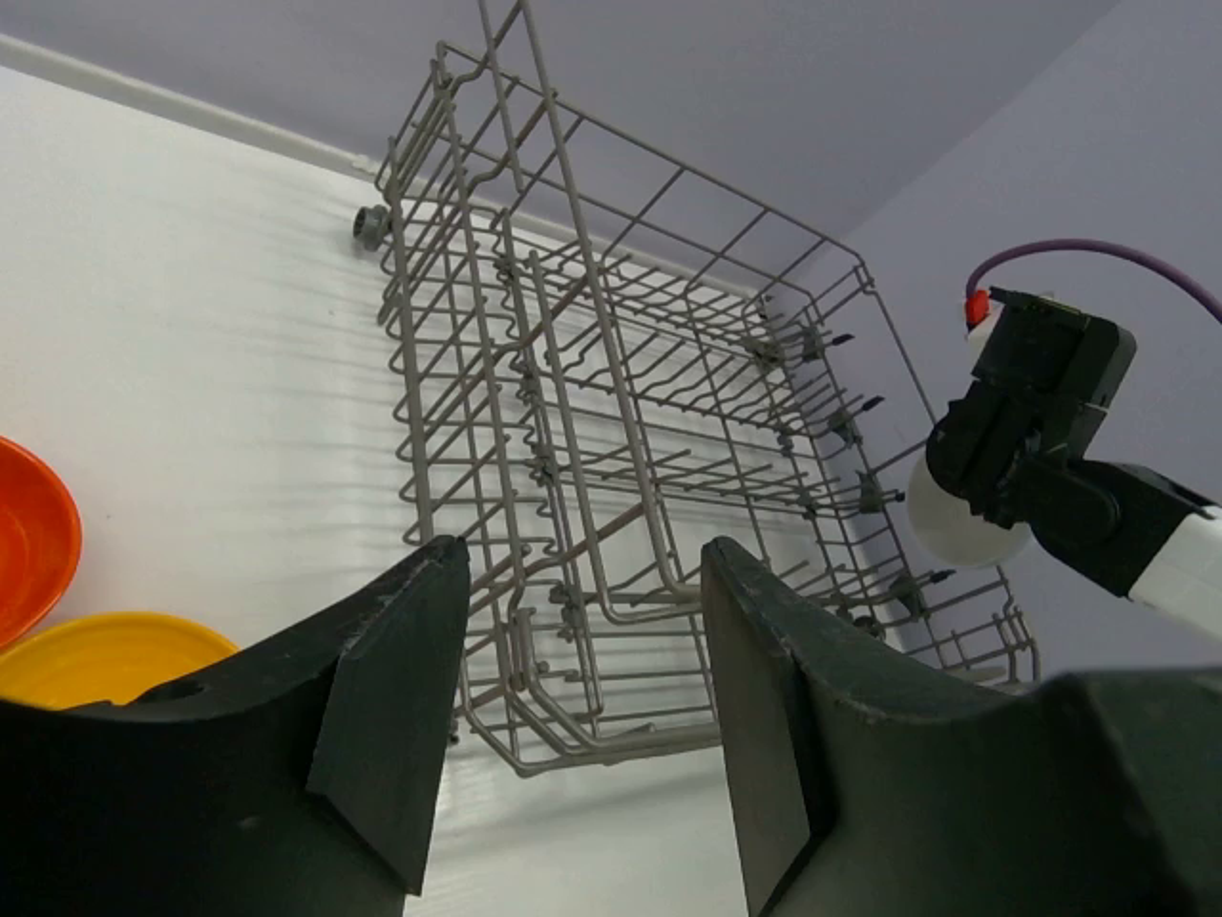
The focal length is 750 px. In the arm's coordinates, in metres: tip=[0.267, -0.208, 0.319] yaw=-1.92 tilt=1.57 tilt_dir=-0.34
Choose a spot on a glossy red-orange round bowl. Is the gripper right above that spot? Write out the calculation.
Glossy red-orange round bowl: at (41, 524)
Where the gripper would land: (212, 848)
Error right in the picture ≈ -0.118 m
Error up in the picture ≈ 0.106 m
Picture right, in the arm's axes = (cos(yaw), sin(yaw)) = (cos(-1.92), sin(-1.92)) = (-0.342, -0.940)
Picture up, in the arm's axes = (-sin(yaw), cos(yaw)) = (0.940, -0.342)
Move = error right × picture right + error up × picture up = -0.118 × (-0.342, -0.940) + 0.106 × (0.940, -0.342) = (0.140, 0.075) m
Goal = tip + move = (0.267, -0.208) + (0.140, 0.075) = (0.407, -0.133) m
Length of the move = √(0.140² + 0.075²) = 0.159 m
Lined up (within 0.02 m)? 0.159 ≥ 0.02, so no
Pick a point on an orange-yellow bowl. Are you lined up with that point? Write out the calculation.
Orange-yellow bowl: at (100, 658)
Where the gripper would land: (212, 848)
Error right in the picture ≈ -0.075 m
Error up in the picture ≈ 0.057 m
Picture right, in the arm's axes = (cos(yaw), sin(yaw)) = (cos(-1.92), sin(-1.92)) = (-0.342, -0.940)
Picture up, in the arm's axes = (-sin(yaw), cos(yaw)) = (0.940, -0.342)
Move = error right × picture right + error up × picture up = -0.075 × (-0.342, -0.940) + 0.057 × (0.940, -0.342) = (0.079, 0.051) m
Goal = tip + move = (0.267, -0.208) + (0.079, 0.051) = (0.346, -0.157) m
Length of the move = √(0.079² + 0.051²) = 0.094 m
Lined up (within 0.02 m)? 0.094 ≥ 0.02, so no
